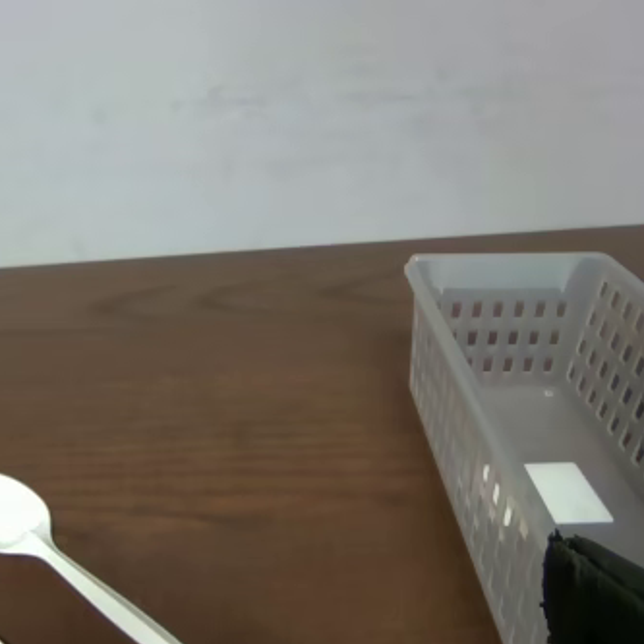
> The distance from the gripper fingertips to the spoon located at (74, 569) is what? Measure in centimeters. Number only.
22.3
> The distance from the gripper fingertips to the white basket located at (625, 436) is what? Measure in centimeters. Number only.
33.1
